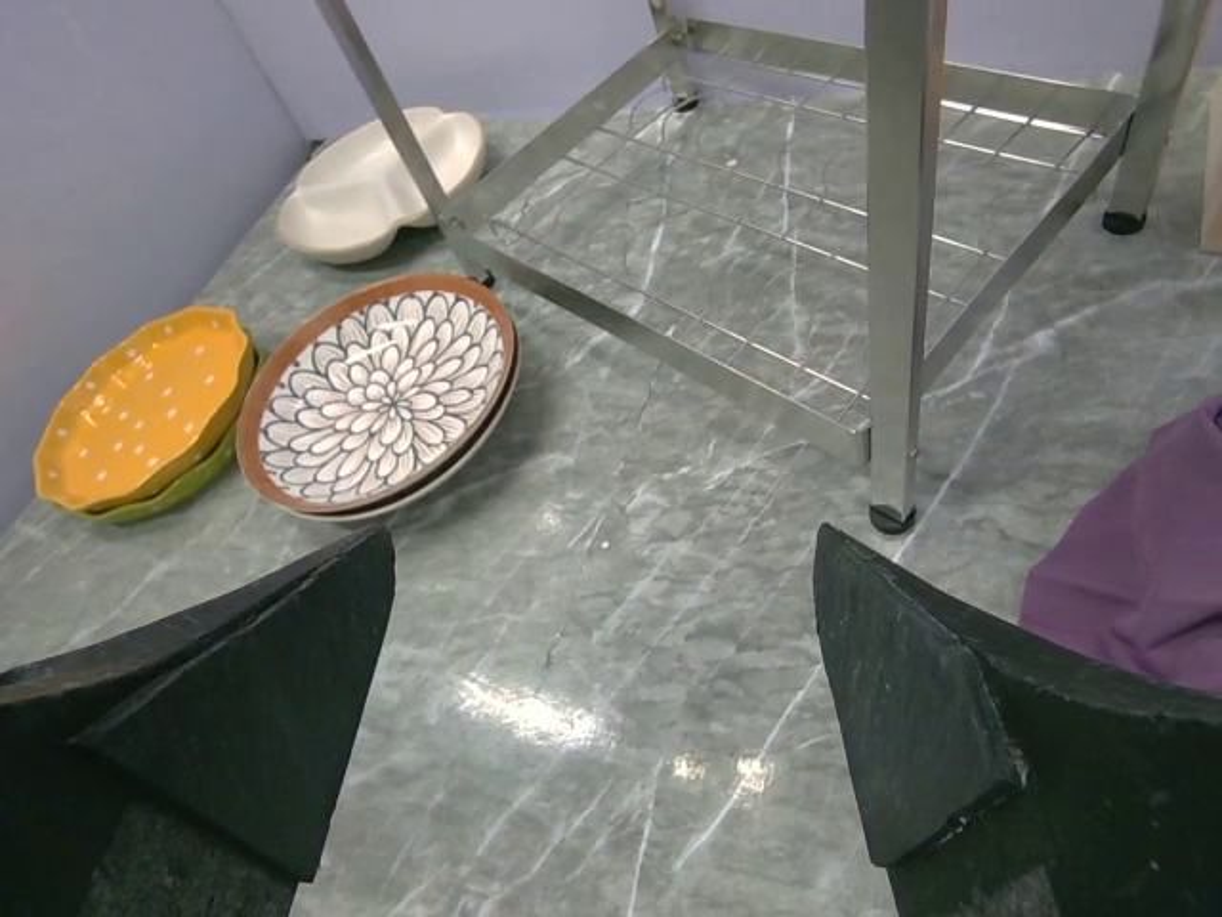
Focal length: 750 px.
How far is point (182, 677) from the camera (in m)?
0.08
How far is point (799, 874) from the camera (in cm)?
32.0
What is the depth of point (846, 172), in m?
0.57
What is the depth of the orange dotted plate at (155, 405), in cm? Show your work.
Actual size ≈ 19.5 cm
Edge pixels: (37, 491), (247, 339)
Apparent size = √((247 − 37)² + (491 − 339)²) = 259 px
Distance = focal length × actual size / apparent size = 750 × 19.5 / 259 = 56.5 cm
